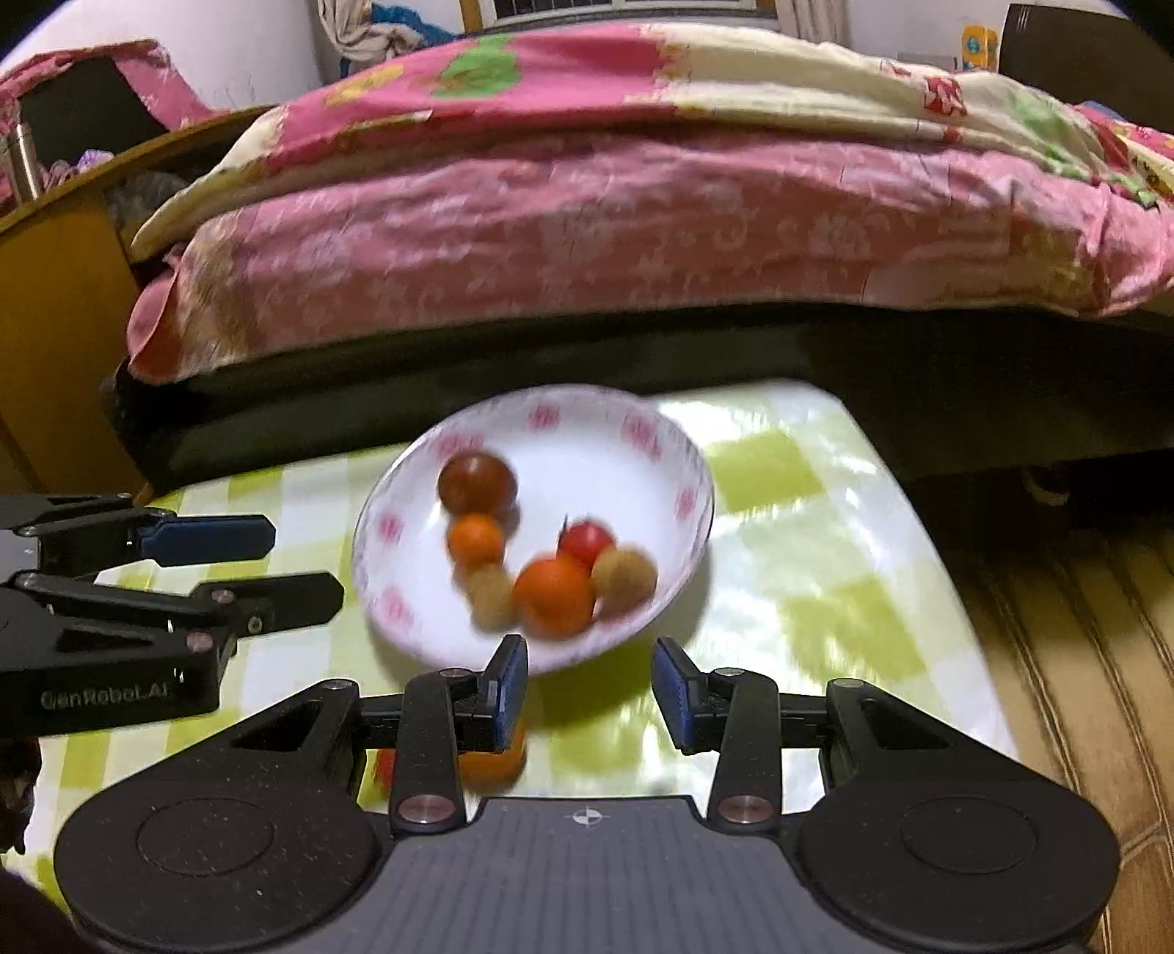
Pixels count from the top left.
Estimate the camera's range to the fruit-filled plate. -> 26.1 cm
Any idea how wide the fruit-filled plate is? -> 17.5 cm
